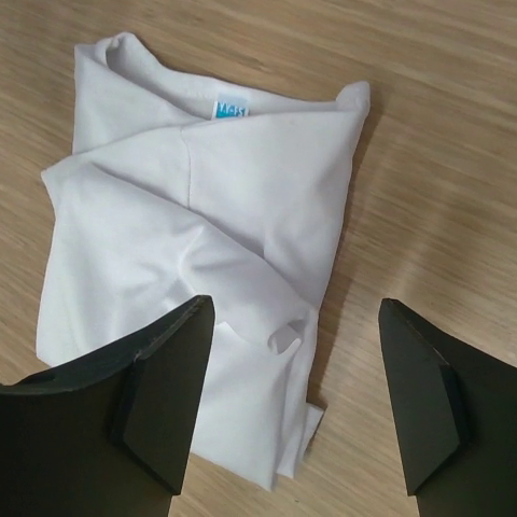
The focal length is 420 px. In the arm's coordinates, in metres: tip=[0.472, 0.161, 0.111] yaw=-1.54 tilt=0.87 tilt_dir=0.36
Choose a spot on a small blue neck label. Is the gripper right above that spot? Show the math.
Small blue neck label: pixel (228, 107)
Spot straight below the gripper: (355, 280)
Offset right in the image: about -0.075 m
Offset up in the image: about 0.100 m
Image right, in the arm's axes = (cos(yaw), sin(yaw)) = (cos(-1.54), sin(-1.54)) = (0.031, -1.000)
Image up, in the arm's axes = (-sin(yaw), cos(yaw)) = (1.000, 0.031)
Move = offset right * image right + offset up * image up = -0.075 * (0.031, -1.000) + 0.100 * (1.000, 0.031) = (0.098, 0.078) m
Target = tip + move = (0.472, 0.161) + (0.098, 0.078) = (0.570, 0.239) m
Distance to move = sqrt(0.098^2 + 0.078^2) = 0.125 m
Lined up (within 0.02 m)? 0.125 >= 0.02, so no
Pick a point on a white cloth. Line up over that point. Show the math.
White cloth: pixel (178, 204)
Spot straight below the gripper: (355, 280)
Offset right in the image: about -0.109 m
Offset up in the image: about 0.043 m
Image right, in the arm's axes = (cos(yaw), sin(yaw)) = (cos(-1.54), sin(-1.54)) = (0.031, -1.000)
Image up, in the arm's axes = (-sin(yaw), cos(yaw)) = (1.000, 0.031)
Move = offset right * image right + offset up * image up = -0.109 * (0.031, -1.000) + 0.043 * (1.000, 0.031) = (0.040, 0.110) m
Target = tip + move = (0.472, 0.161) + (0.040, 0.110) = (0.512, 0.271) m
Distance to move = sqrt(0.040^2 + 0.110^2) = 0.117 m
Already lined up (within 0.02 m)? 0.117 >= 0.02, so no
